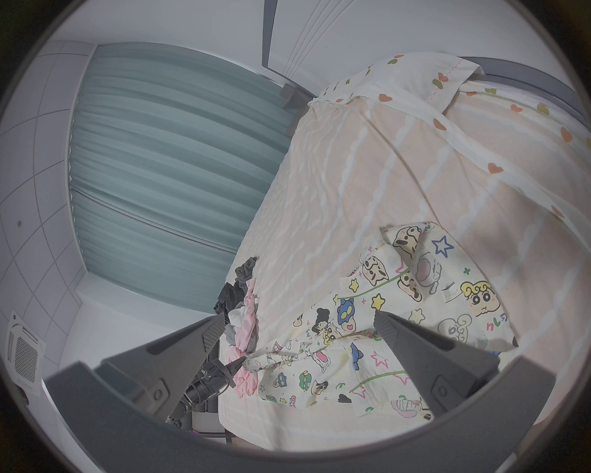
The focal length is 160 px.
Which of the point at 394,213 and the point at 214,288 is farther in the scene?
the point at 214,288

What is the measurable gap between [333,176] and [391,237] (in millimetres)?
181

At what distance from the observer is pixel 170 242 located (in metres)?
1.556

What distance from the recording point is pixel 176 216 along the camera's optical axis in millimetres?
1421

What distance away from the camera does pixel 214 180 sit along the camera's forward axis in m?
1.336

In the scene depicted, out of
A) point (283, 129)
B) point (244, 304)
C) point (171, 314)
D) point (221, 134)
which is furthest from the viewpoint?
point (171, 314)

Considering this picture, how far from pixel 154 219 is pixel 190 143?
907mm

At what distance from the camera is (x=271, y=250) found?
0.700 meters

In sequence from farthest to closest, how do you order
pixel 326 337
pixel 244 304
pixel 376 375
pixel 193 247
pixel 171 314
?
pixel 171 314 → pixel 193 247 → pixel 244 304 → pixel 326 337 → pixel 376 375

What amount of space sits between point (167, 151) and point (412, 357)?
1.751 metres

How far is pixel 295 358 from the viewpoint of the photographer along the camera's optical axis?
301 mm

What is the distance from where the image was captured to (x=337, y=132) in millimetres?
296

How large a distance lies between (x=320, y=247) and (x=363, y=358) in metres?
0.253

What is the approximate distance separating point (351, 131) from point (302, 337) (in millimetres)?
432

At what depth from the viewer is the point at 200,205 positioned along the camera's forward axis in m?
1.431

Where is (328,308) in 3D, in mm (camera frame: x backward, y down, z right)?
(-298, 143, 66)

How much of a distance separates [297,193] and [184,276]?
2.126m

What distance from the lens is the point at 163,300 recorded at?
202.2 centimetres

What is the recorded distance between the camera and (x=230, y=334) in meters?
0.577

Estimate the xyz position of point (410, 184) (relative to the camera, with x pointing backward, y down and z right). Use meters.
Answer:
(-0.188, -0.073, 0.163)

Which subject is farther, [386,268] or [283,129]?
[283,129]

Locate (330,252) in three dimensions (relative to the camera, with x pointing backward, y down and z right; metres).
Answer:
(-0.345, 0.034, 0.078)

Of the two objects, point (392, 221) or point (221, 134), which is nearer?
point (392, 221)
